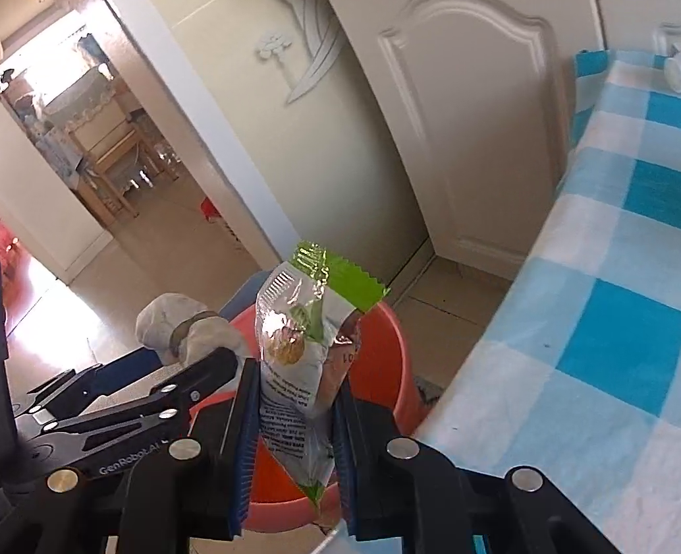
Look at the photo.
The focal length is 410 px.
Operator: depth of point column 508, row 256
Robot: ~29.2 in
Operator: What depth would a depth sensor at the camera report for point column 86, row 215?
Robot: ~82.7 in
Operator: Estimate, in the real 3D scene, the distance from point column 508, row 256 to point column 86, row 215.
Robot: ~91.7 in
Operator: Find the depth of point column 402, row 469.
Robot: ~2.8 in
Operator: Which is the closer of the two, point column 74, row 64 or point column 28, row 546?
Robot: Point column 28, row 546
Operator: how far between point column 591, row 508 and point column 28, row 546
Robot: ~6.7 in
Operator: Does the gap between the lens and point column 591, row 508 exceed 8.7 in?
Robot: No
